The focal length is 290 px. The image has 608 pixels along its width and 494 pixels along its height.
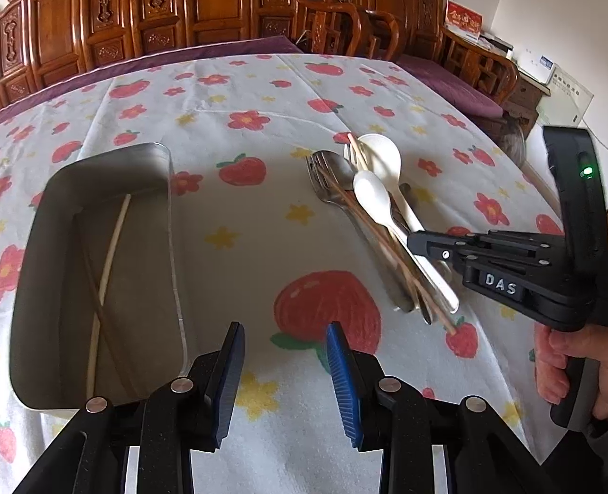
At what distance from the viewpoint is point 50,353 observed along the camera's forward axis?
0.453ft

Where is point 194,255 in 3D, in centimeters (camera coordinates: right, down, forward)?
(-8.7, 0.6, 21.9)

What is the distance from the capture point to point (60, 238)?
0.191m

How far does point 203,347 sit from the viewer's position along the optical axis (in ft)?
0.583

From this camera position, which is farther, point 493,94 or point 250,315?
point 493,94

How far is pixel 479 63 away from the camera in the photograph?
0.995 meters

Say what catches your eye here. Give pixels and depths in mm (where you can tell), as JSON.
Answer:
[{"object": "side cabinet", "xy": [538, 91]}, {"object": "metal tray", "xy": [49, 219], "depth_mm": 175}]

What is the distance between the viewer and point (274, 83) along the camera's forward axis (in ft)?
1.426

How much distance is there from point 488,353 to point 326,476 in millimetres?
164

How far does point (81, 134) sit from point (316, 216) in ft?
1.194

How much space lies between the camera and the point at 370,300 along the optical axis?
0.218m

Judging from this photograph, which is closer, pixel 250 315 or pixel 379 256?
pixel 250 315

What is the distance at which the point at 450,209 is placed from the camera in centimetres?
30.0

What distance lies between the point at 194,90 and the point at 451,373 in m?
0.499

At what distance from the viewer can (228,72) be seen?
456mm

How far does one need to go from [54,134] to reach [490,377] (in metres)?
0.631

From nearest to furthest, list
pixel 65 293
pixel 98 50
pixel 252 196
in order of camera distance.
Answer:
1. pixel 65 293
2. pixel 252 196
3. pixel 98 50

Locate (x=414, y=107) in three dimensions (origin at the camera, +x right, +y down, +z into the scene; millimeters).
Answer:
(204, -255, 462)
